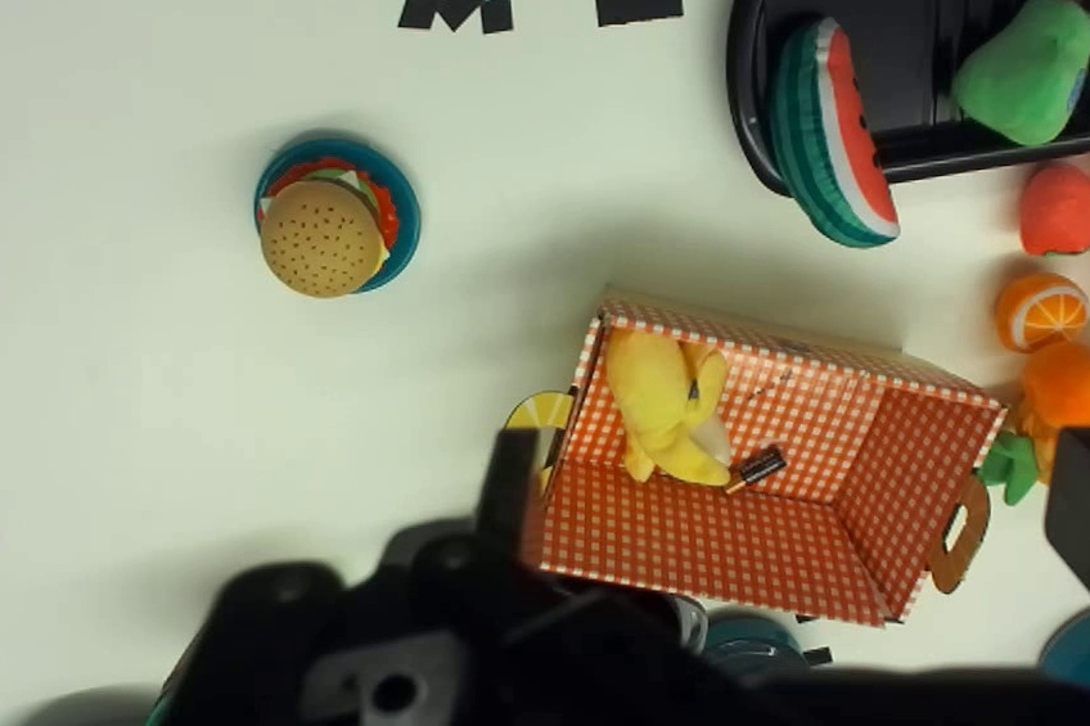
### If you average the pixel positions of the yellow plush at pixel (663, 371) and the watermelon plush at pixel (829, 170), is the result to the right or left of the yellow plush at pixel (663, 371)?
right

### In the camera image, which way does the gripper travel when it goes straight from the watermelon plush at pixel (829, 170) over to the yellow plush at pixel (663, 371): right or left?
left

